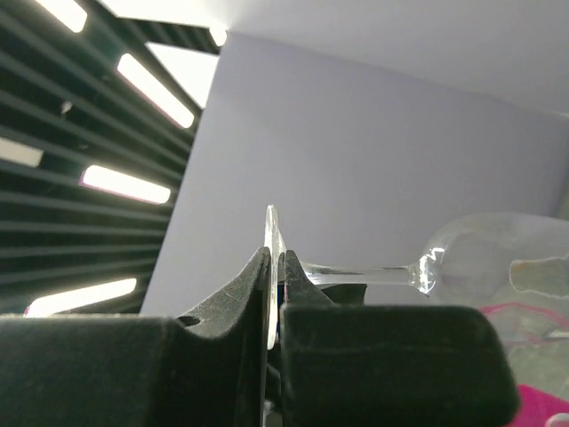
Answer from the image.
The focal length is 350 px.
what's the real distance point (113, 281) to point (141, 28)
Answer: 6.2 feet
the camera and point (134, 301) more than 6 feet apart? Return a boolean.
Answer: True
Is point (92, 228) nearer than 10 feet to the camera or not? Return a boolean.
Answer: True
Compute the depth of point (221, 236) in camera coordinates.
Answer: 2.9 feet
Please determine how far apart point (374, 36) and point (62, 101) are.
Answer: 5.9 feet
